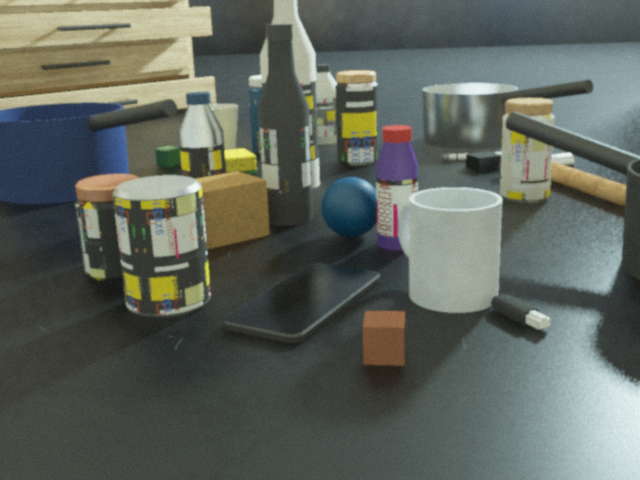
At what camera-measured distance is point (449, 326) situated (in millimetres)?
604

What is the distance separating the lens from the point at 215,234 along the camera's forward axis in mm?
817

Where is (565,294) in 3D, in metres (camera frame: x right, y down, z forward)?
(0.217, 0.048, 0.660)

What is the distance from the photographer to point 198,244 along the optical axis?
2.095 feet

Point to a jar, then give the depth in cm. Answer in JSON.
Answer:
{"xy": [526, 155], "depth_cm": 93.1}

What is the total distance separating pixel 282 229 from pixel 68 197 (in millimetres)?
350

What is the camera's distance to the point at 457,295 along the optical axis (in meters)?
0.625

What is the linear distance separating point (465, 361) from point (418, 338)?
51 mm

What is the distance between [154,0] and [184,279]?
1.384 metres

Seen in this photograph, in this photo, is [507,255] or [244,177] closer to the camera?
[507,255]

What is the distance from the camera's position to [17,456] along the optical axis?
448mm

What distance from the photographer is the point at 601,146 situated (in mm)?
772

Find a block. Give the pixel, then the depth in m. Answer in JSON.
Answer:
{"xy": [483, 161], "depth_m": 1.133}

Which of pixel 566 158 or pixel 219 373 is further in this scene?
pixel 566 158

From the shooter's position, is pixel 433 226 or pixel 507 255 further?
pixel 507 255

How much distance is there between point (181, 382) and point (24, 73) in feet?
4.554

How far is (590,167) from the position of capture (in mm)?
1138

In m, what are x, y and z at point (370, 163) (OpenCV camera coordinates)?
(0.082, -0.125, 1.217)

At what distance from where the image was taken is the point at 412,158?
2.538 feet
